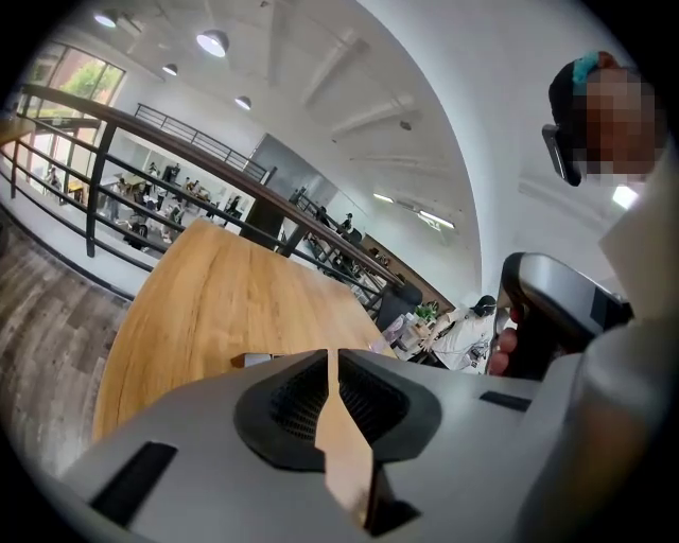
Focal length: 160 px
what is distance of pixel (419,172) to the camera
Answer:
3.26 metres.
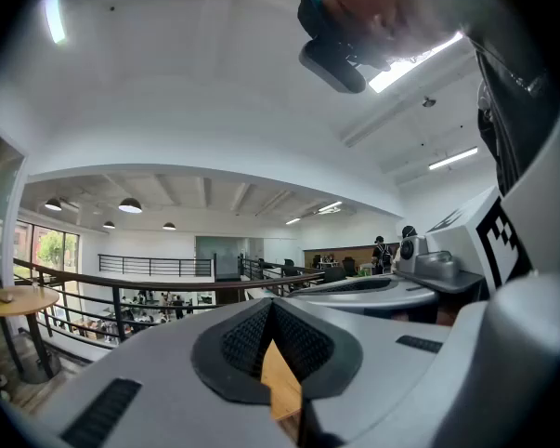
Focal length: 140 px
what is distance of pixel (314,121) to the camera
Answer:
2.11 metres.
